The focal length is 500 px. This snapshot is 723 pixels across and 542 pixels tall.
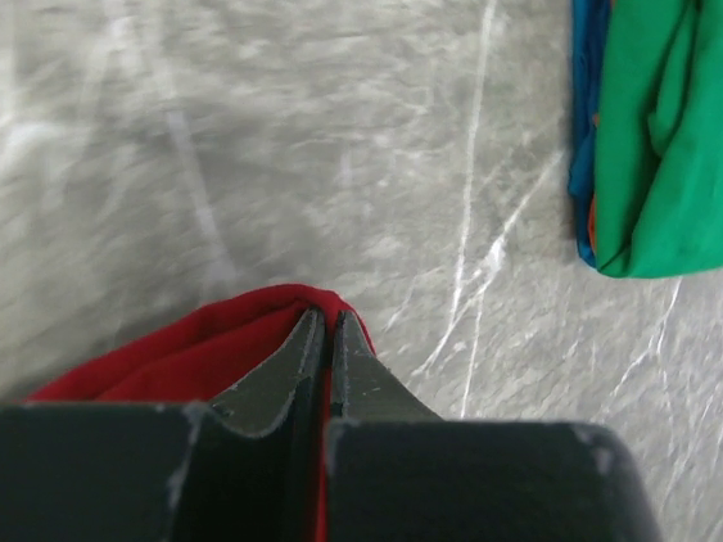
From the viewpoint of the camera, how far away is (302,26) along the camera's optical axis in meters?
0.20

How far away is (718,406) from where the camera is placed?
19.17 inches

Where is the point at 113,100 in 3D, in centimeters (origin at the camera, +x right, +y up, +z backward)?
(-8.1, 5.6, -16.1)

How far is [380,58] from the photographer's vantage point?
0.22 meters

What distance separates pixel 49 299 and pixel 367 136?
137 millimetres

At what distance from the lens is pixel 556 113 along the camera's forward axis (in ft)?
0.95

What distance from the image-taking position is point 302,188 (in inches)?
8.04

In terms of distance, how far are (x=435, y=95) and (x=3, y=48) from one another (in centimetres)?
17.1

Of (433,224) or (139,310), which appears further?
(433,224)

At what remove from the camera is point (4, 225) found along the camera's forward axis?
0.489 ft

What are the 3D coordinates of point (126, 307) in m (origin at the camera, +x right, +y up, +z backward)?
(-0.081, -0.013, -0.172)

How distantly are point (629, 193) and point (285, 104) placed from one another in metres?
0.18

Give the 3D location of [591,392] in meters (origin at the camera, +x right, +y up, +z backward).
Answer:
(0.160, -0.084, -0.351)

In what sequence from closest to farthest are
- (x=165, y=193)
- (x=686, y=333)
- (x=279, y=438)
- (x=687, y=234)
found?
(x=279, y=438) < (x=165, y=193) < (x=687, y=234) < (x=686, y=333)

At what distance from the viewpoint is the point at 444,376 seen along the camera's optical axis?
0.873ft

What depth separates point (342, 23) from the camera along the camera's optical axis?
0.671 feet

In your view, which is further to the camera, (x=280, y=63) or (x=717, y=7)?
(x=717, y=7)

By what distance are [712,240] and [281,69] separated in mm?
243

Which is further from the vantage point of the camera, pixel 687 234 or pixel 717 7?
pixel 687 234

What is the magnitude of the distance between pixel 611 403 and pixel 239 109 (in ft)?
1.09

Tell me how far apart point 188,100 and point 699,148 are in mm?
232

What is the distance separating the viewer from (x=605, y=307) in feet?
1.14

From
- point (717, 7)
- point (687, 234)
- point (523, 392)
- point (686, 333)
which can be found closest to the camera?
point (717, 7)
